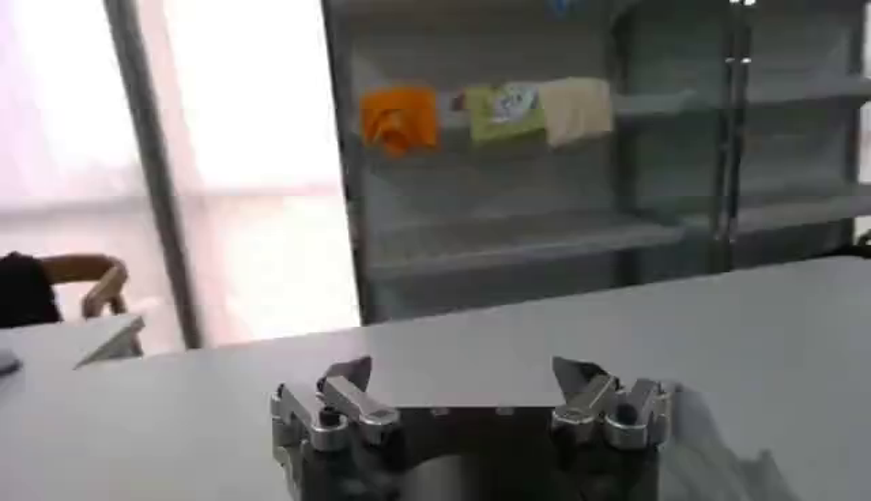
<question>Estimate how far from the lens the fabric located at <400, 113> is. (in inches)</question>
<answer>Around 42.1 in.</answer>
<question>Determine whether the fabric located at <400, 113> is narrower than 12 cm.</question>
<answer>No.</answer>
